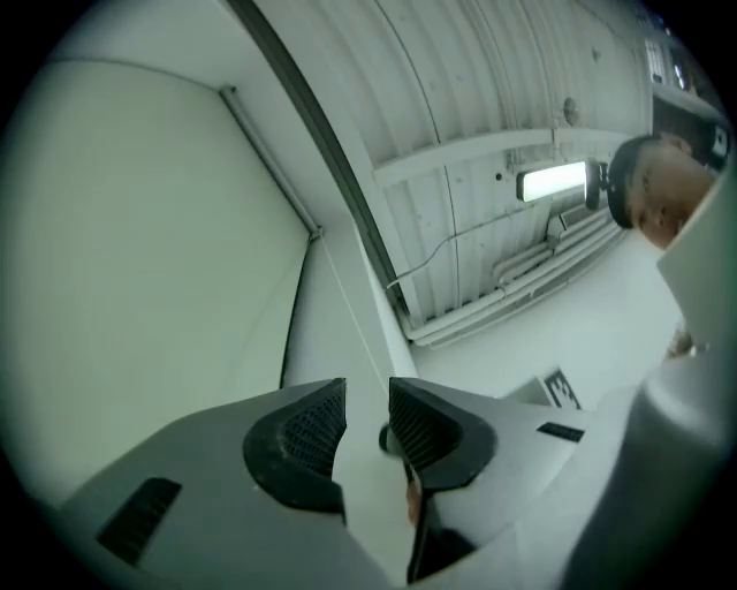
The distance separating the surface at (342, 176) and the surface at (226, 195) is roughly 793 mm.
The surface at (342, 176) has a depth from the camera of 914 mm.
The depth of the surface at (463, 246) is 1381 mm.
